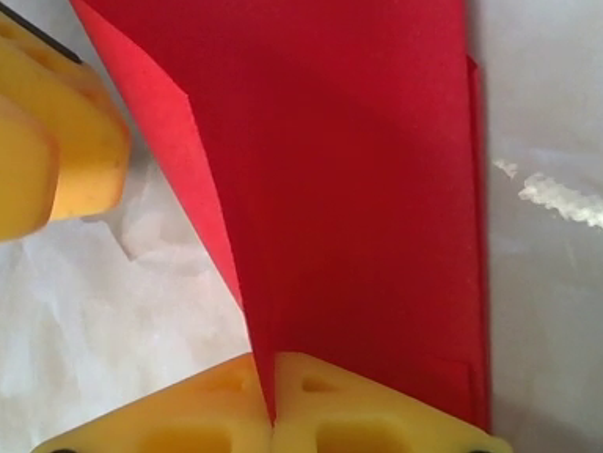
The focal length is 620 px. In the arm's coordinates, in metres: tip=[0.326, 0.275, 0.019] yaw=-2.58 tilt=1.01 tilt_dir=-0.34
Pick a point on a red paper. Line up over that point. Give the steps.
Red paper: at (336, 82)
Going straight down, the gripper lands at: (319, 381)
Error right in the image ~ 0.011 m
Error up in the image ~ 0.046 m
Image right, in the arm's axes = (cos(yaw), sin(yaw)) = (cos(-2.58), sin(-2.58)) = (-0.846, -0.533)
Image up, in the arm's axes = (-sin(yaw), cos(yaw)) = (0.533, -0.846)
Move = error right * image right + error up * image up = 0.011 * (-0.846, -0.533) + 0.046 * (0.533, -0.846) = (0.015, -0.045) m
Target = tip + move = (0.326, 0.275) + (0.015, -0.045) = (0.341, 0.230) m
Length of the move = sqrt(0.015**2 + (-0.045)**2) = 0.047 m
Lined up already (within 0.02 m)? 0.047 >= 0.02, so no
